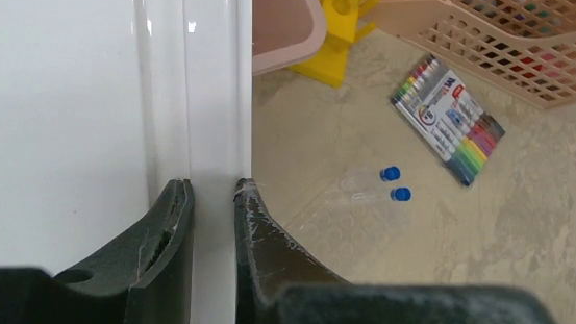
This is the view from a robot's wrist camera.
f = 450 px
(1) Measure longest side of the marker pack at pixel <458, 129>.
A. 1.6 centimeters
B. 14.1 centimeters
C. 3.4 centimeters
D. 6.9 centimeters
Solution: B.
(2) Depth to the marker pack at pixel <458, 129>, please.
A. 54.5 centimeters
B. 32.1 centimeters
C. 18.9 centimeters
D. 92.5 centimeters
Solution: A.
